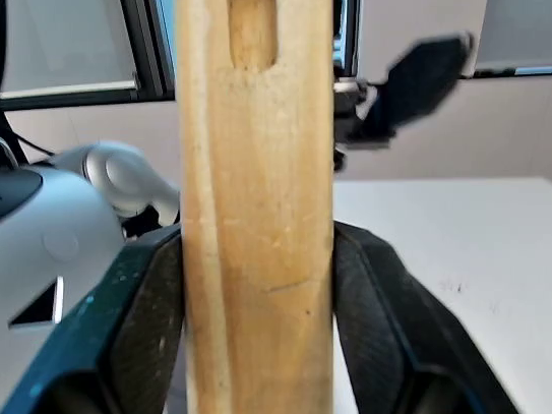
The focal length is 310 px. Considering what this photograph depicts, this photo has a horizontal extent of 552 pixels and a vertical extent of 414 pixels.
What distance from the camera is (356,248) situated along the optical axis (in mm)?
73

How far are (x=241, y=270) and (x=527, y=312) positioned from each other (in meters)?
0.535

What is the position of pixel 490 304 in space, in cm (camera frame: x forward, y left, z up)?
(46.3, -31.8, -14.5)

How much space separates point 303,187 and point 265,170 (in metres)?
0.011

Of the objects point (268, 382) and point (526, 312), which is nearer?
point (268, 382)

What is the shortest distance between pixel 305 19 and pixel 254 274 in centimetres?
6.6

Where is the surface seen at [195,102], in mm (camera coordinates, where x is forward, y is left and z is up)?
(79, 21, 27)

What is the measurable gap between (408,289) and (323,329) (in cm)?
3.1

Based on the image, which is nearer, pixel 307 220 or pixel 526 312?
pixel 307 220

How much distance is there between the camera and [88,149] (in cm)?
27.2

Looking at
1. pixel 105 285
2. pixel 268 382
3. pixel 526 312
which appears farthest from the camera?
pixel 526 312

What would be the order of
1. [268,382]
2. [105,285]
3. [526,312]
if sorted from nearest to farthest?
[105,285]
[268,382]
[526,312]

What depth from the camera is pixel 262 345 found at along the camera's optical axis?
0.270ft

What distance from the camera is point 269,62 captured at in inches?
3.25

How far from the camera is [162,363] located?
0.071 meters

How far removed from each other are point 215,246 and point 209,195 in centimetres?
1.3

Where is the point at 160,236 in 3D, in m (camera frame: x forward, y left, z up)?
(0.078, 0.030, -0.008)

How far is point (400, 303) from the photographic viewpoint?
0.059 m

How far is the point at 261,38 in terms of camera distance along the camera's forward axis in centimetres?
8.2

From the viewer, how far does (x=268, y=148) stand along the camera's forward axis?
0.079 m

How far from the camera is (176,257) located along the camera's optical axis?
0.079m

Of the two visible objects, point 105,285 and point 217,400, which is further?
point 217,400

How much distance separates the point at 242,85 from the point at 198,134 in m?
0.017
